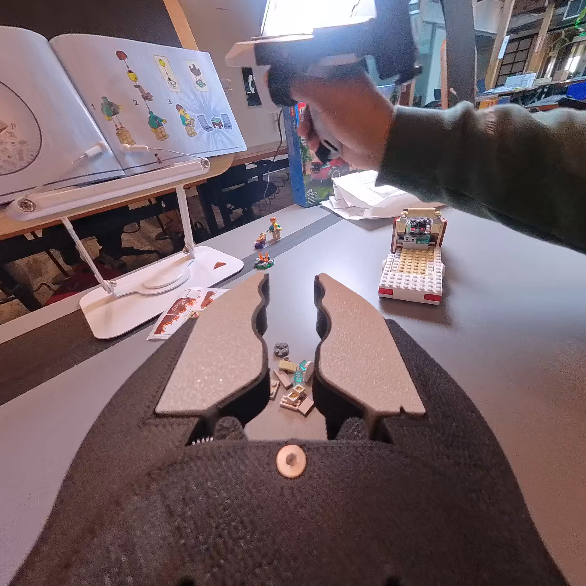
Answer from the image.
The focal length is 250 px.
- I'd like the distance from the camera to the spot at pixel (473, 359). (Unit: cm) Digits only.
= 21.7
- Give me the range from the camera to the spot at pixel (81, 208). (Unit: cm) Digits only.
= 26.0
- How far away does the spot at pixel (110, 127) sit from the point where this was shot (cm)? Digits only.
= 26.6
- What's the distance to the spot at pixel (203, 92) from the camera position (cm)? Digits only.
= 33.8
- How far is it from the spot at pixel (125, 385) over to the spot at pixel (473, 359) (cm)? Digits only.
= 25.6
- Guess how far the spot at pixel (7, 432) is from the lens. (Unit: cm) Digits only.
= 21.7
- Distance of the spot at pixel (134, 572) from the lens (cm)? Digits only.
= 3.7
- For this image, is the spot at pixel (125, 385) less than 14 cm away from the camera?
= Yes.
